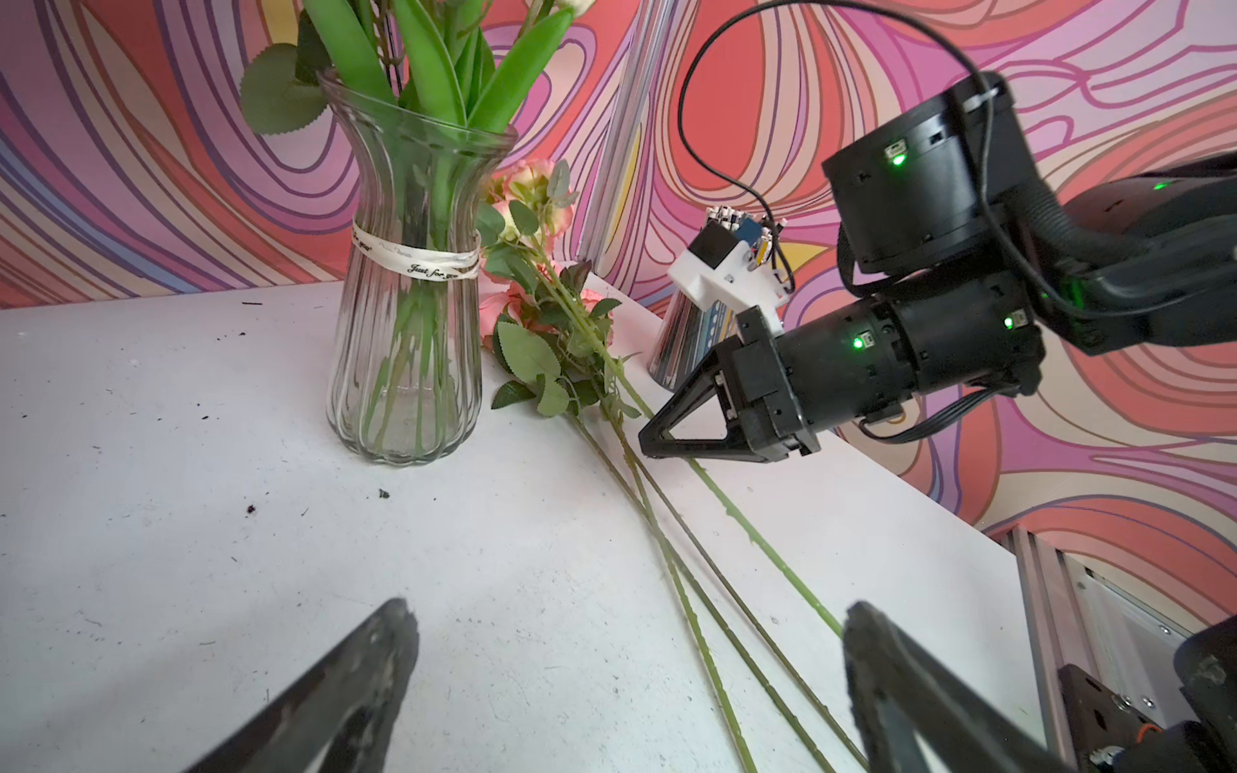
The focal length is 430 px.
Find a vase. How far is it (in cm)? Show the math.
Pixel: (406, 379)
Edges: (418, 114), (425, 462)
Size in pixels = sqrt((425 - 418)^2 + (462 - 114)^2) = 348 px
Actual size ≈ 20.5 cm
Depth = focal length * actual size / size in pixels = 430 * 20.5 / 348 = 25.3 cm
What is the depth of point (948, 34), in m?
0.46
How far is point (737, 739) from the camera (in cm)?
23.9
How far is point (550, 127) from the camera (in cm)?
63.0
